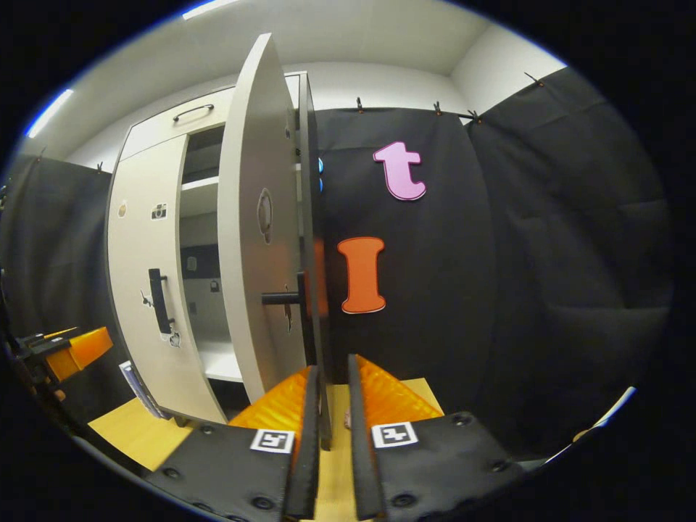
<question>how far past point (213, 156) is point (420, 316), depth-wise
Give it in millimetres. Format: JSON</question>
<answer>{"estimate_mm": 171}</answer>
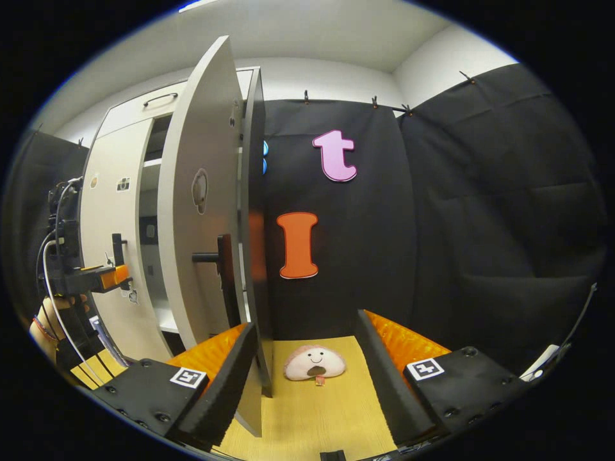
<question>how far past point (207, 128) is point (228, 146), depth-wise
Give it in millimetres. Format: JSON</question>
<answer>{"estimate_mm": 62}</answer>
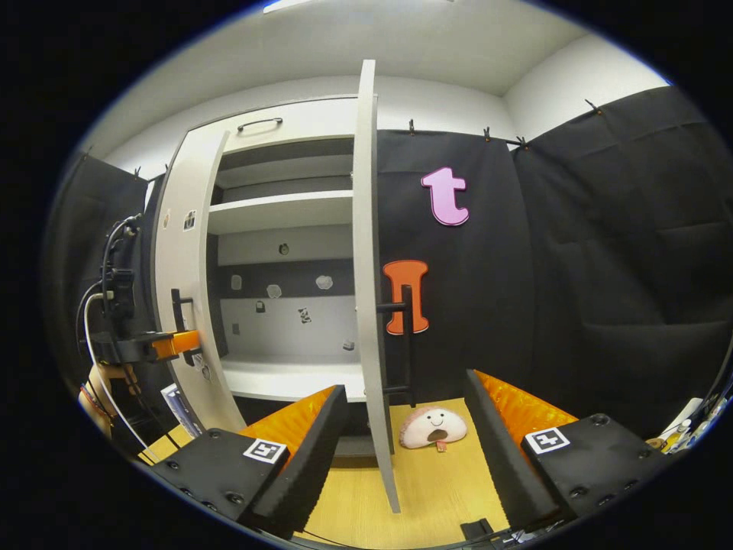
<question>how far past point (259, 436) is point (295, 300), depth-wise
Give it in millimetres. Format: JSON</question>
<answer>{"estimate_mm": 312}</answer>
